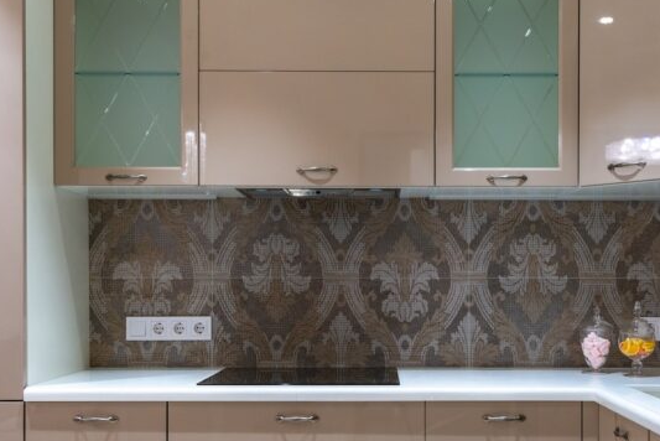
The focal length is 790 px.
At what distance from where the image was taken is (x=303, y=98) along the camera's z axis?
2518 mm

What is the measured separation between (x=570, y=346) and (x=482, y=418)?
28.8 inches

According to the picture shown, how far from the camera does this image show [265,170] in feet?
8.22

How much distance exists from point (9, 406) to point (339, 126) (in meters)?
1.28

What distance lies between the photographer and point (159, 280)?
285 cm

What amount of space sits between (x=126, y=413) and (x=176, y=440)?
0.16m

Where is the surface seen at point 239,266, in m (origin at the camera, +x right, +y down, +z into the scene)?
(-0.32, 0.17, 2.85)

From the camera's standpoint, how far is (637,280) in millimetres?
2811

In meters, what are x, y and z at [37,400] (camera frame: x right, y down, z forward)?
(-0.83, 0.51, 2.23)

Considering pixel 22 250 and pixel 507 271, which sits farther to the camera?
pixel 507 271

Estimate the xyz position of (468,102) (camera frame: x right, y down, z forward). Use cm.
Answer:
(44, -37, 255)

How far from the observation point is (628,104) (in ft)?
7.78

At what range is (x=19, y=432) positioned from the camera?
222 cm

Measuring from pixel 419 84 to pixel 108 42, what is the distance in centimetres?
99

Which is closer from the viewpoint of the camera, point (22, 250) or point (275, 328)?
point (22, 250)

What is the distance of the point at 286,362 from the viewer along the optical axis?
2811mm

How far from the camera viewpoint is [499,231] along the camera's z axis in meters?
2.85

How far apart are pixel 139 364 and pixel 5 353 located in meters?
0.64

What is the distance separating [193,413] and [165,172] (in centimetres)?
77

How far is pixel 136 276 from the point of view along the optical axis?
9.35 feet

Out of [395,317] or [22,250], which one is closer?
[22,250]
